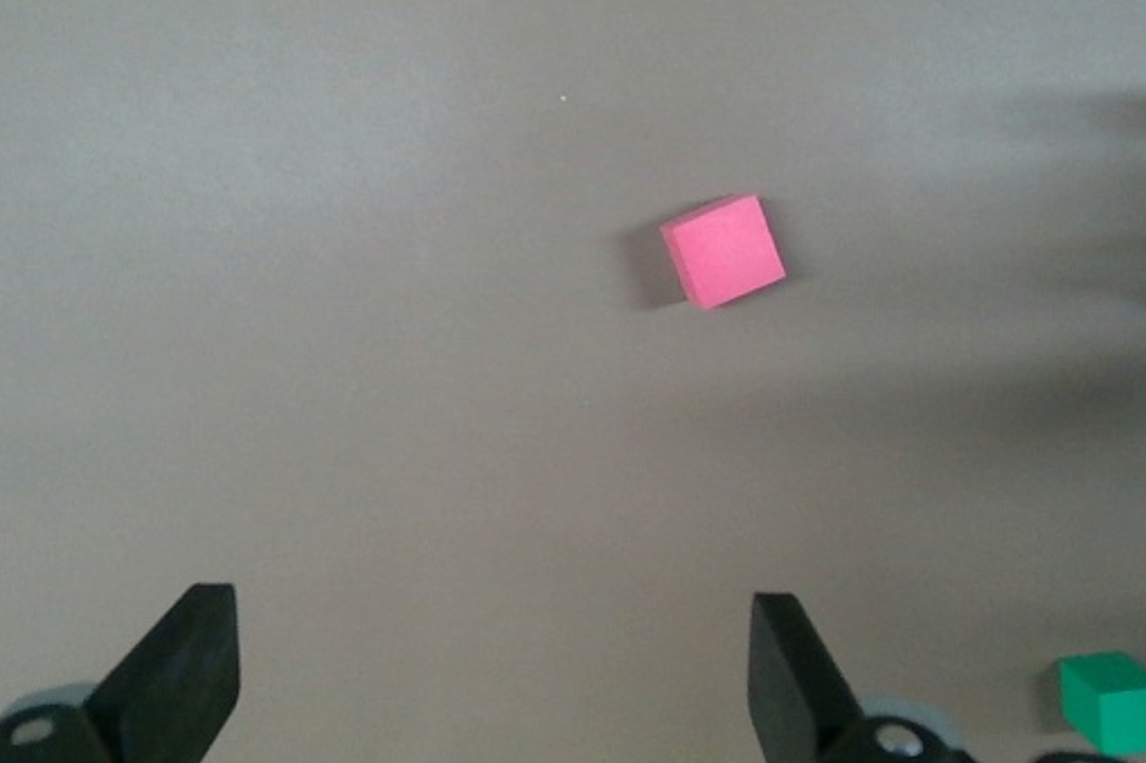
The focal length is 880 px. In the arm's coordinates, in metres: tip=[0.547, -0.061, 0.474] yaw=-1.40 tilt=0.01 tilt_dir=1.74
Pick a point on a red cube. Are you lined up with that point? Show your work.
Red cube: pixel (723, 248)
Spot straight below the gripper: (543, 339)
Error right in the picture ≈ 0.121 m
Error up in the picture ≈ 0.064 m
Picture right, in the arm's axes = (cos(yaw), sin(yaw)) = (cos(-1.40), sin(-1.40)) = (0.170, -0.985)
Picture up, in the arm's axes = (-sin(yaw), cos(yaw)) = (0.985, 0.170)
Move = error right × picture right + error up × picture up = 0.121 × (0.170, -0.985) + 0.064 × (0.985, 0.170) = (0.084, -0.108) m
Target = tip + move = (0.547, -0.061) + (0.084, -0.108) = (0.631, -0.169) m
Distance to move = √(0.084² + (-0.108)²) = 0.137 m
Lined up (within 0.02 m)? 0.137 ≥ 0.02, so no
